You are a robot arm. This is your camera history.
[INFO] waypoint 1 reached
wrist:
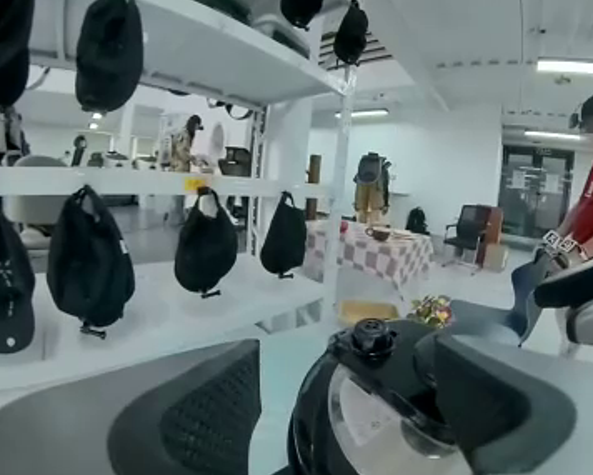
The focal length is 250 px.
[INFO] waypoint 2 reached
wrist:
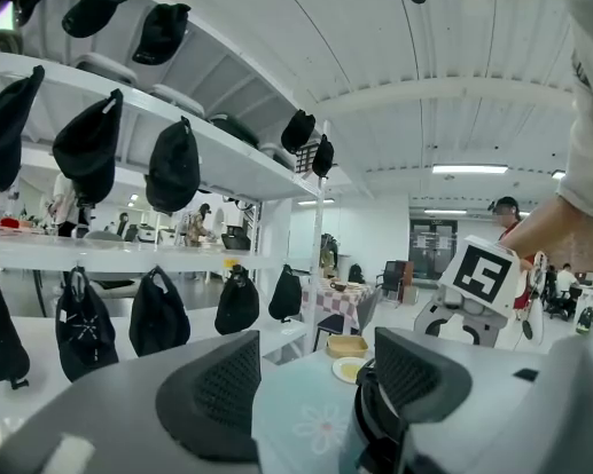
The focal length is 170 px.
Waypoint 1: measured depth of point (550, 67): 1.30 m
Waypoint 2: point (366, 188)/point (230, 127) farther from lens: point (366, 188)
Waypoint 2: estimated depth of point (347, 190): 4.51 m
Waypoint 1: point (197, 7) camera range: 0.47 m
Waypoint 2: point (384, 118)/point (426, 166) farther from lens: point (426, 166)
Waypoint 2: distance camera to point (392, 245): 3.93 m
